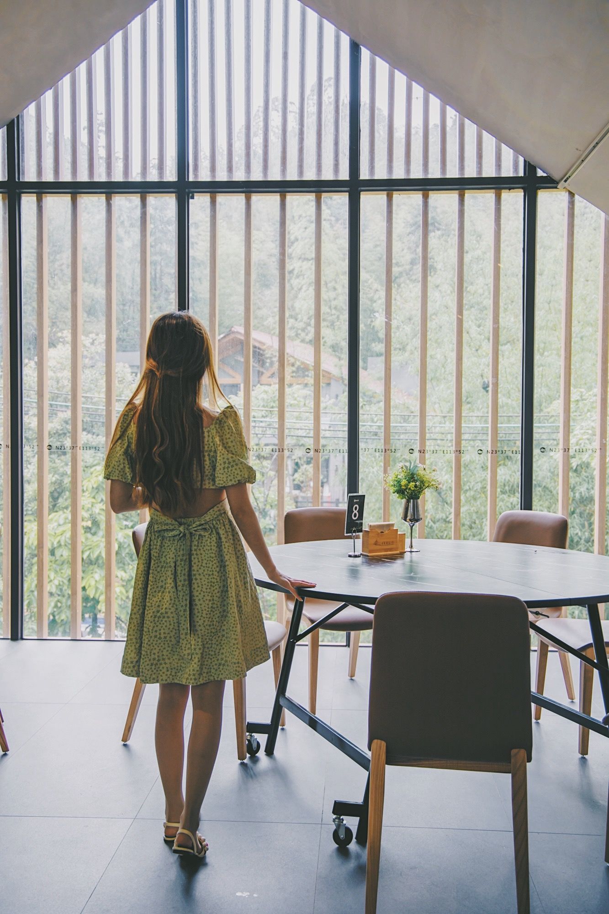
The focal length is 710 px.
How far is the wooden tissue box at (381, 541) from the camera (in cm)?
311.9
